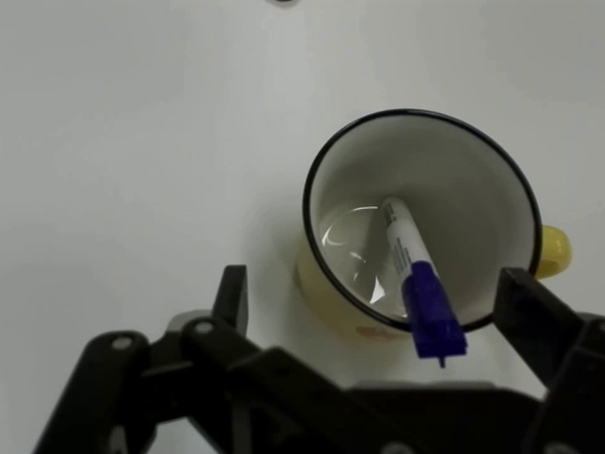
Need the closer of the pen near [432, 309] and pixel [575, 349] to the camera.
pixel [575, 349]

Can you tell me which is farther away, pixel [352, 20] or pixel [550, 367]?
pixel [352, 20]

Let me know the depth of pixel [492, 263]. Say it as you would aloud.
two hundred three millimetres

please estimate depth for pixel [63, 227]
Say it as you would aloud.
two hundred fifty-six millimetres

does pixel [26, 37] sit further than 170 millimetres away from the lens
yep

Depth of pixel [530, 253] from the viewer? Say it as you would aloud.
one hundred eighty-three millimetres

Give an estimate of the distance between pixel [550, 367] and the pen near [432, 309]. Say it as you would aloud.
thirty-six millimetres

